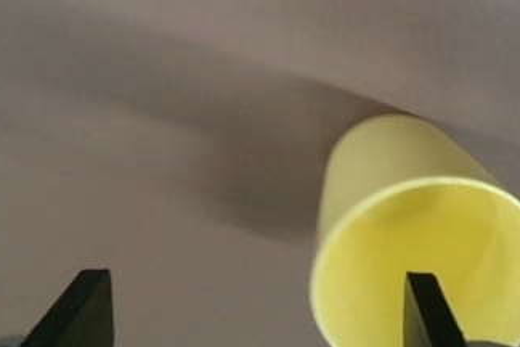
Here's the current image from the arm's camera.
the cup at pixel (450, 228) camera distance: 256 mm
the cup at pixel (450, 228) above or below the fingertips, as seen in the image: above
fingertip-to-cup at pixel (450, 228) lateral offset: 74 mm right
